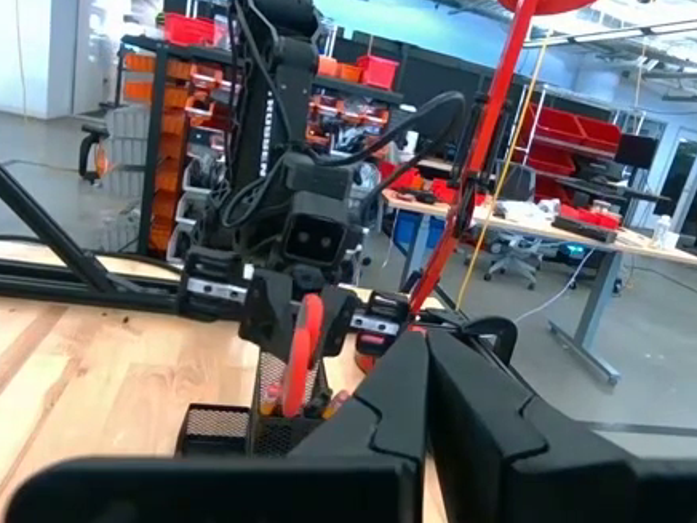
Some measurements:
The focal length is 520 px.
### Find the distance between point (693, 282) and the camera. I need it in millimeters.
5220 millimeters

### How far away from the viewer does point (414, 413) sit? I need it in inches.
2.7 inches

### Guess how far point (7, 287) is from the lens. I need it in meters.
0.631 meters

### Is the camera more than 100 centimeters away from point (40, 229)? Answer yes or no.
no

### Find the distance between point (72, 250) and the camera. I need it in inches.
25.1 inches

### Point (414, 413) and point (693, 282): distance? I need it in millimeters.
6292 millimeters

